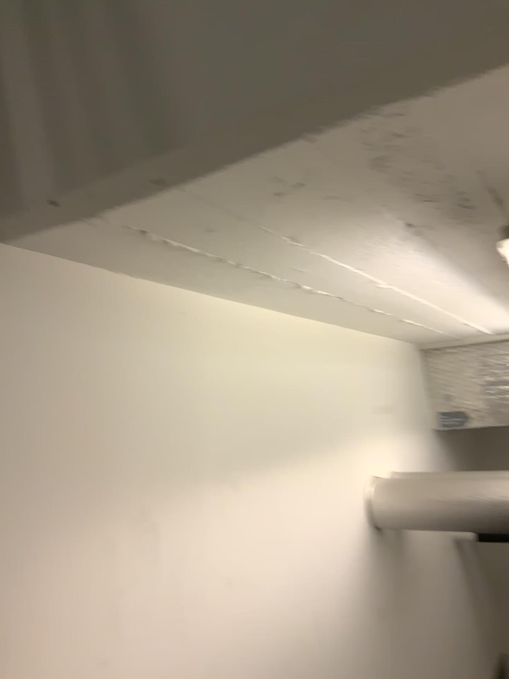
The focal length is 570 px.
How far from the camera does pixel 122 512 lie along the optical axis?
84 centimetres

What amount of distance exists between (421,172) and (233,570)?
2.66ft

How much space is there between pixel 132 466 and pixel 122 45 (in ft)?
1.91

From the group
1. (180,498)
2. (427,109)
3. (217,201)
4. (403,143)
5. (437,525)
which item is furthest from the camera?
(437,525)

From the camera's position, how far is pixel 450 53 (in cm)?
42

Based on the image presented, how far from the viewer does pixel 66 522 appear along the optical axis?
751 mm

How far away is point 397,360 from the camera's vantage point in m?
2.21

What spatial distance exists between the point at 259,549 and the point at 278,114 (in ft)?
3.01

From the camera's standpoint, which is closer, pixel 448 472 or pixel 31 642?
pixel 31 642

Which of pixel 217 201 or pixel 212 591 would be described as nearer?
pixel 217 201

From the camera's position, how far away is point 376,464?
1859 millimetres

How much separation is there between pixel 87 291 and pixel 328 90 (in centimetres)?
50

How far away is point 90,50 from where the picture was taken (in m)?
0.63

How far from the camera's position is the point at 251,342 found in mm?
1236

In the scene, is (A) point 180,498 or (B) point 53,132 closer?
(B) point 53,132

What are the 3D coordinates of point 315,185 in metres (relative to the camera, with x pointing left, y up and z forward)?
(-0.07, 0.16, 0.60)

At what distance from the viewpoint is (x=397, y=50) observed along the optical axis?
0.44 m

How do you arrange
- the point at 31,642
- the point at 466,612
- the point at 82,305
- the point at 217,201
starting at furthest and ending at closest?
the point at 466,612 → the point at 82,305 → the point at 31,642 → the point at 217,201

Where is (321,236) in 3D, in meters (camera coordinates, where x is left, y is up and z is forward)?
(-0.09, 0.13, 0.77)

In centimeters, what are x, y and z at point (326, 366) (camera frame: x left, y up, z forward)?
(-21, -10, 161)

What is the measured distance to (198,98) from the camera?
0.55 m

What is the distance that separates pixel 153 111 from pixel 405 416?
185cm

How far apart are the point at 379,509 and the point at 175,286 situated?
3.13 feet
